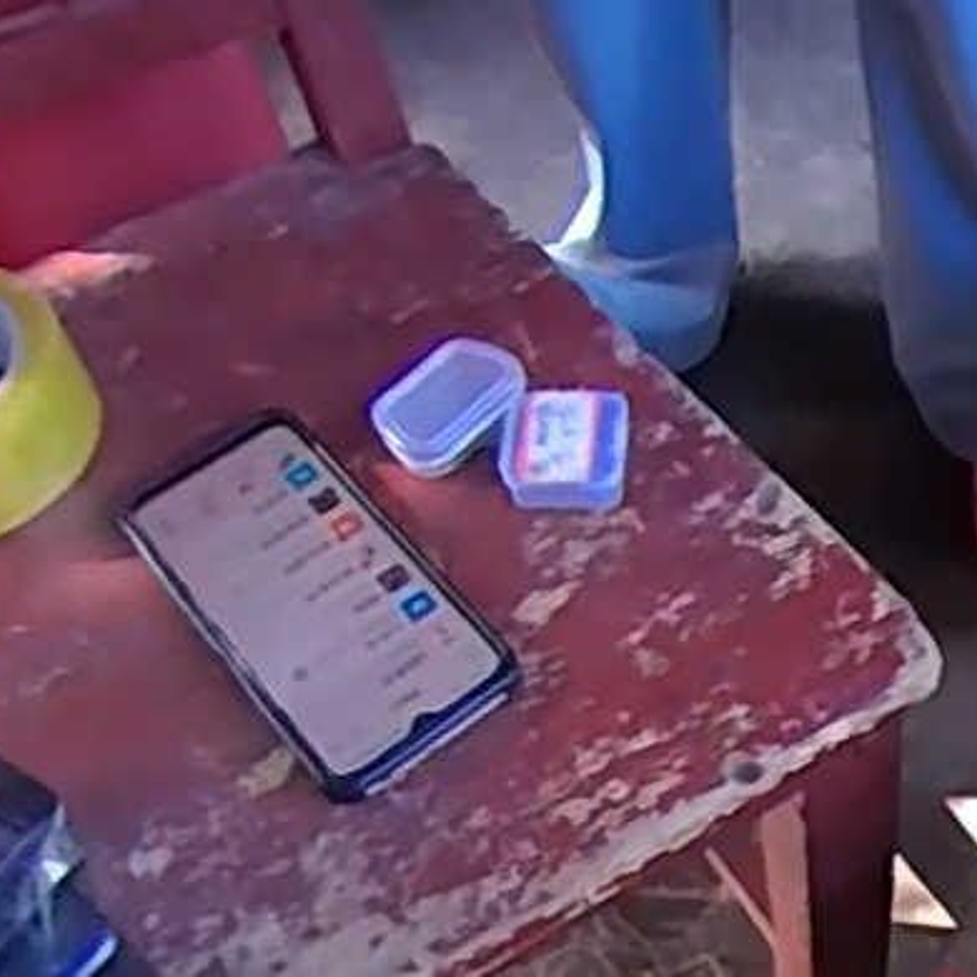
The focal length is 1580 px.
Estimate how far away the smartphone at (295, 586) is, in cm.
56.8
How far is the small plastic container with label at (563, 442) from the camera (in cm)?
60.0
